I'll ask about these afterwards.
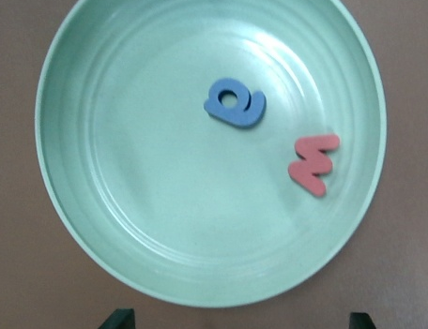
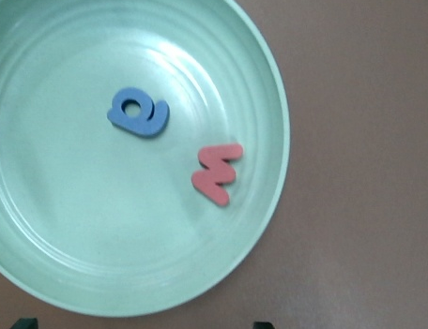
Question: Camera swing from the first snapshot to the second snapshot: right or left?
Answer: Right

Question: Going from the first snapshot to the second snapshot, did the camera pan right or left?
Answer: Right

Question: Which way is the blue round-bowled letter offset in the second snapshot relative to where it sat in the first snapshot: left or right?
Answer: Left

